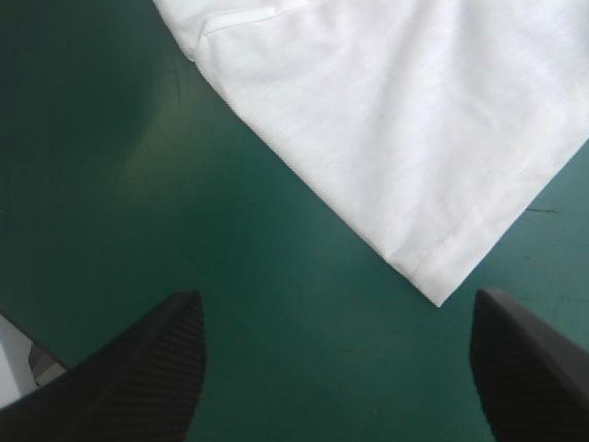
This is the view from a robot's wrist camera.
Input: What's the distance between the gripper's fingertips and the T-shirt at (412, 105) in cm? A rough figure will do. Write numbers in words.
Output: eighteen centimetres
